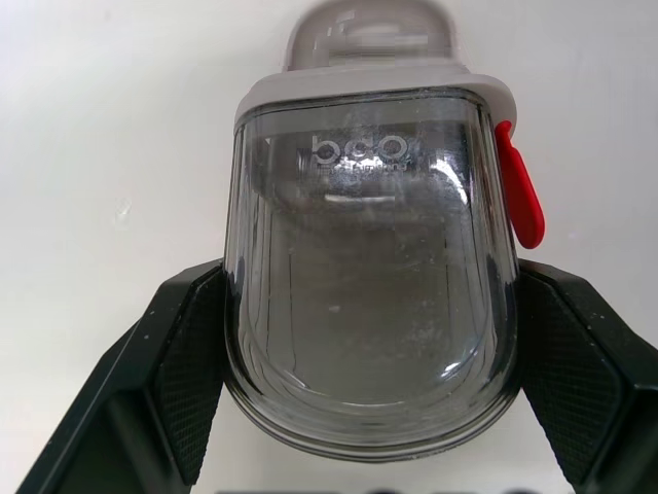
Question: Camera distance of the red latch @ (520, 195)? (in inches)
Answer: approx. 3.8 in

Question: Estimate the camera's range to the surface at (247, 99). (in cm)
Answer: approx. 9.8 cm

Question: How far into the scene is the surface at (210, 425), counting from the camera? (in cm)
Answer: approx. 8.1 cm

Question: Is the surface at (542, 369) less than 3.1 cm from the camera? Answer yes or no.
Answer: no

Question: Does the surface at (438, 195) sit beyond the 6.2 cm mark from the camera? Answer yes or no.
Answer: yes

